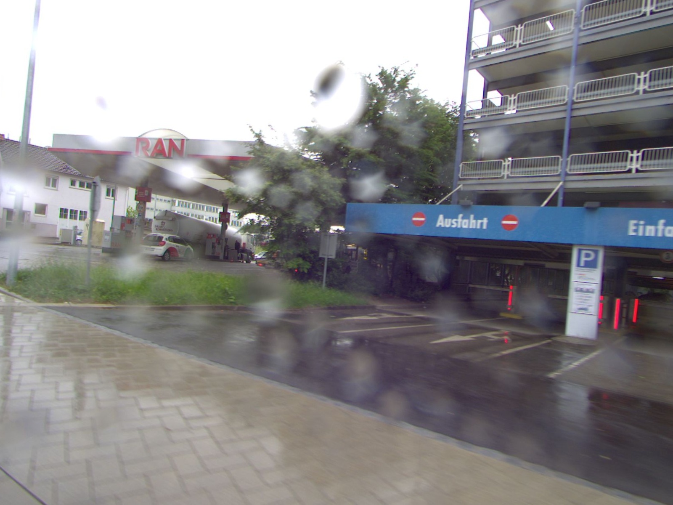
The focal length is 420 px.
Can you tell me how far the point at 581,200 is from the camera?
66.1 ft

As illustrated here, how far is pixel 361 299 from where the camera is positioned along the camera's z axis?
14.8 meters

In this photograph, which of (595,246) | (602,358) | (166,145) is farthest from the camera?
(166,145)

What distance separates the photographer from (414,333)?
10.1 meters

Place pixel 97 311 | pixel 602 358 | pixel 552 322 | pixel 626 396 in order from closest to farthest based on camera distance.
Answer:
pixel 626 396
pixel 97 311
pixel 602 358
pixel 552 322

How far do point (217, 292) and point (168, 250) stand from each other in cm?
1384

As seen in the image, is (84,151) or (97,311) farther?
(84,151)

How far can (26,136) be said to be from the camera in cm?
860

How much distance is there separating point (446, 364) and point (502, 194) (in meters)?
9.21

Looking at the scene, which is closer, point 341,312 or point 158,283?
point 158,283

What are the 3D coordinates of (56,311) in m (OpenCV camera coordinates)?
(-4.79, 0.98, 6.96)

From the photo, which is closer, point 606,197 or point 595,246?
point 595,246

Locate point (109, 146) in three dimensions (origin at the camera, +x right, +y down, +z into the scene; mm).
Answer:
(-10657, -4779, 19341)

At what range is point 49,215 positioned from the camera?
1692 inches

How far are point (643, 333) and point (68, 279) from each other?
1956 centimetres

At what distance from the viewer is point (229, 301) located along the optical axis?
10246mm

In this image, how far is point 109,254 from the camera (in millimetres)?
21403

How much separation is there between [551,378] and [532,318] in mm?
11676

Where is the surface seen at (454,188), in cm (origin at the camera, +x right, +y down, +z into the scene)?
(603, -316, 2159)

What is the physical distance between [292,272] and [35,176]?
133 feet

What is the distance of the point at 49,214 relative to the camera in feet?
141

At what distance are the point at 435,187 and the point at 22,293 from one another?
876 inches

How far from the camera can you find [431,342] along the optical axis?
9.14 m
